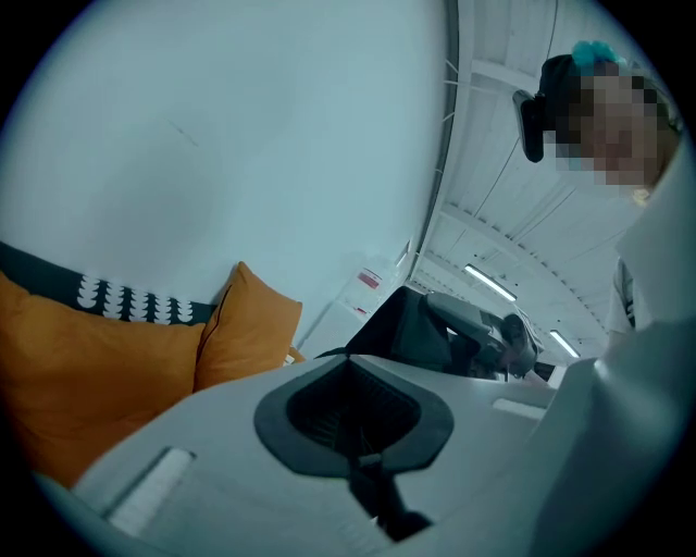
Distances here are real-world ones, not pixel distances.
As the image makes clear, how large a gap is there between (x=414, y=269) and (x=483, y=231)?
10.798 ft

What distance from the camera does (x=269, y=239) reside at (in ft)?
1.789

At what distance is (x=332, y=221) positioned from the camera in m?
0.784

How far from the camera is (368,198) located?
36.57 inches

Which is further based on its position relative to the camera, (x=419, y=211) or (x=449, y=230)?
(x=449, y=230)

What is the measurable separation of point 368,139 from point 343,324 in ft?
3.817

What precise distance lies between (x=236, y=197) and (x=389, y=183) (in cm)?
98.1

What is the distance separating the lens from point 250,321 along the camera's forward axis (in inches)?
18.60

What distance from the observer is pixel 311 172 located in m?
0.524

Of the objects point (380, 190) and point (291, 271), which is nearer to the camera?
point (291, 271)

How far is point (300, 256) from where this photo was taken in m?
0.735

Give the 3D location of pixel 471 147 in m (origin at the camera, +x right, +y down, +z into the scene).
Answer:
(1.336, -1.397, 1.250)

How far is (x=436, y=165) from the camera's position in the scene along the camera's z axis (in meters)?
1.673

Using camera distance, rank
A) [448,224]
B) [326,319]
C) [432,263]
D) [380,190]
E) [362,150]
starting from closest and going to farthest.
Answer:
[362,150]
[380,190]
[326,319]
[448,224]
[432,263]

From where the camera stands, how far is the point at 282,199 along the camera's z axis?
0.499 metres

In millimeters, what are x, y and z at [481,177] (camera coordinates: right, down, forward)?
(1609, -1189, 1484)

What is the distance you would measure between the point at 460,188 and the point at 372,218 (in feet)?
5.768
